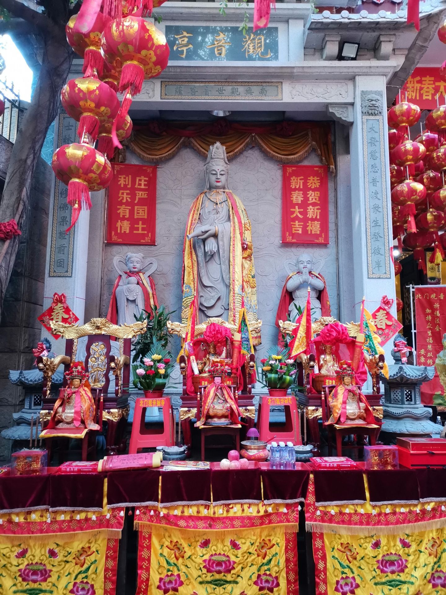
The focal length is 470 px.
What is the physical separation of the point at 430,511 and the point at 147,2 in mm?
3938

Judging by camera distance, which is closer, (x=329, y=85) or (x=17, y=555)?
(x=17, y=555)

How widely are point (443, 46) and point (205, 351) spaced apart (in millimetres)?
6654

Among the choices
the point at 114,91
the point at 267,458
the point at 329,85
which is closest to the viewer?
the point at 267,458

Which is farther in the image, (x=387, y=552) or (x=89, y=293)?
(x=89, y=293)

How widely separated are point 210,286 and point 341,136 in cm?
284

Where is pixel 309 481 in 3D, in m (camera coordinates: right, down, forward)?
(0.48, 1.03, 2.63)

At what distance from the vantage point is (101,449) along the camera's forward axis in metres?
4.25

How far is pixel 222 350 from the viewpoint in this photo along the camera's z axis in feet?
14.6

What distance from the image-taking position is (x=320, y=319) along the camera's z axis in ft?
14.5

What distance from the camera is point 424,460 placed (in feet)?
9.09

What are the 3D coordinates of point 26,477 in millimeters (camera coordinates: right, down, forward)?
(-1051, 958, 2514)

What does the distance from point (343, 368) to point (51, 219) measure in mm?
3843

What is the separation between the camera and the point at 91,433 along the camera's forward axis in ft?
12.3

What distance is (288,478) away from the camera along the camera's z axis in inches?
103

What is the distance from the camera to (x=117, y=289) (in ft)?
19.9

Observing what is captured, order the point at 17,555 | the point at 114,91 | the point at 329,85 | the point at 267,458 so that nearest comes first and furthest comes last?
the point at 17,555 < the point at 267,458 < the point at 114,91 < the point at 329,85

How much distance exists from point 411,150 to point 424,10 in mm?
1614

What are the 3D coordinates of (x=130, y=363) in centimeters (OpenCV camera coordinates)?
(-96, 69, 493)

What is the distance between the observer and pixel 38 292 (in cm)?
598

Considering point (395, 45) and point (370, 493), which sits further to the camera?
point (395, 45)

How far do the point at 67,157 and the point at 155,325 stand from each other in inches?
72.4

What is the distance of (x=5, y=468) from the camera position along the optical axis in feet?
9.08
